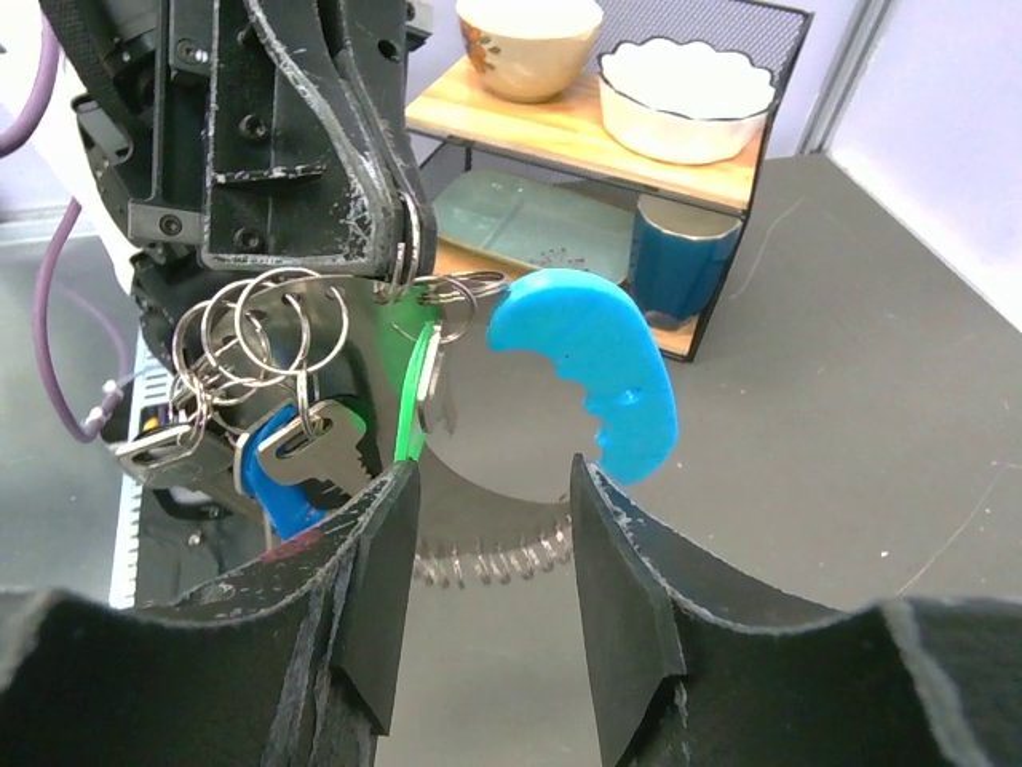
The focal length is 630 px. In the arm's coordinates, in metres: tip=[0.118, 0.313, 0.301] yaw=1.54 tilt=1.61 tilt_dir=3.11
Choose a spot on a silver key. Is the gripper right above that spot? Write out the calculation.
Silver key: at (293, 459)
Spot straight below the gripper: (464, 756)
Gap right in the image: about -0.047 m
Gap up in the image: about 0.000 m
Image right, in the arm's axes = (cos(yaw), sin(yaw)) = (cos(1.54), sin(1.54)) = (0.031, 1.000)
Image up, in the arm's axes = (-sin(yaw), cos(yaw)) = (-1.000, 0.031)
Move = gap right * image right + gap up * image up = -0.047 * (0.031, 1.000) + 0.000 * (-1.000, 0.031) = (-0.001, -0.047) m
New position = tip + move = (0.118, 0.313) + (-0.001, -0.047) = (0.117, 0.266) m
Distance to move = sqrt((-0.001)^2 + (-0.047)^2) = 0.047 m
Lined up (within 0.02 m)? 0.047 >= 0.02, so no
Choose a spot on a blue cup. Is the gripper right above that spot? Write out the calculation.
Blue cup: at (682, 243)
Spot straight below the gripper: (464, 756)
Gap right in the image: about 0.152 m
Gap up in the image: about 0.326 m
Image right, in the arm's axes = (cos(yaw), sin(yaw)) = (cos(1.54), sin(1.54)) = (0.031, 1.000)
Image up, in the arm's axes = (-sin(yaw), cos(yaw)) = (-1.000, 0.031)
Move = gap right * image right + gap up * image up = 0.152 * (0.031, 1.000) + 0.326 * (-1.000, 0.031) = (-0.321, 0.162) m
New position = tip + move = (0.118, 0.313) + (-0.321, 0.162) = (-0.203, 0.475) m
Distance to move = sqrt((-0.321)^2 + 0.162^2) = 0.360 m
Lined up (within 0.02 m)? 0.360 >= 0.02, so no
